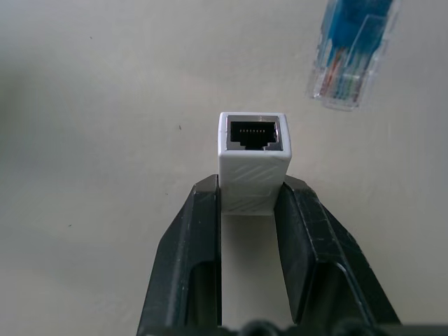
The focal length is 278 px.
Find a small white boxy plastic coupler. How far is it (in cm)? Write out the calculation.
Location: (252, 160)
Endpoints: (219, 163), (288, 163)
Apparent size = 288 - 219 = 69 px
True size ≈ 2.0 cm
Distance = focal length × true size / apparent size = 278 × 2.0 / 69 = 8.1 cm
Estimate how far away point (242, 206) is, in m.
0.095
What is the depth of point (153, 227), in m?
0.103
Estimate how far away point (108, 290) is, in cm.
9.4
